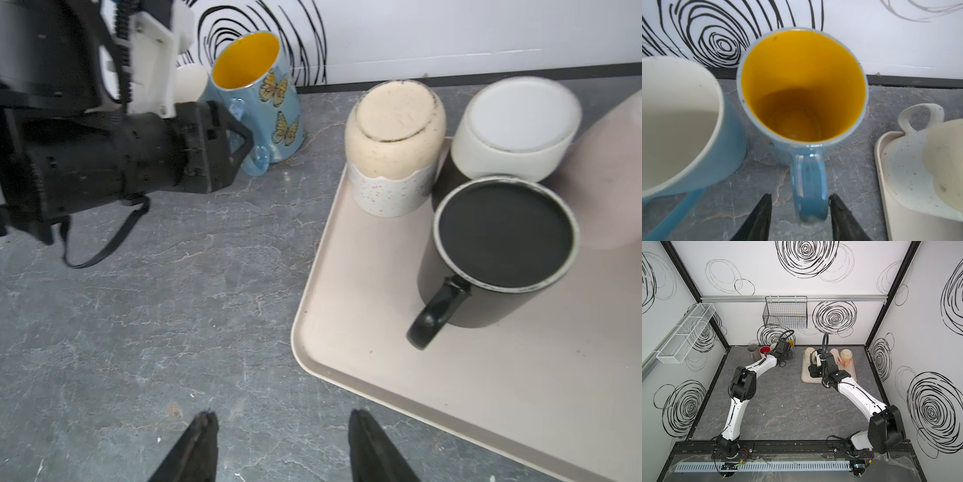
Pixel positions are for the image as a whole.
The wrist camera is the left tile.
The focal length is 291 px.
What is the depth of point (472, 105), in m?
0.222
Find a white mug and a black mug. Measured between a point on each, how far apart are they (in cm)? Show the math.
White mug: pixel (516, 126), depth ≈ 20.5 cm
Black mug: pixel (502, 238), depth ≈ 18.7 cm
Offset across the image ≈ 7.9 cm
Depth offset = 20.5 - 18.7 = 1.8 cm
Total distance = √(offset across the image² + depth offset²) = √(7.9² + 1.8²) = 8.1 cm
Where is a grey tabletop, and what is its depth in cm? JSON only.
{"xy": [100, 339], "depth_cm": 38.4}
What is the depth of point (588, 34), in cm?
31.1
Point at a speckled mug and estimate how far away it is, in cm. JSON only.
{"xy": [393, 149], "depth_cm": 24.1}
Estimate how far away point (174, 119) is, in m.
0.230
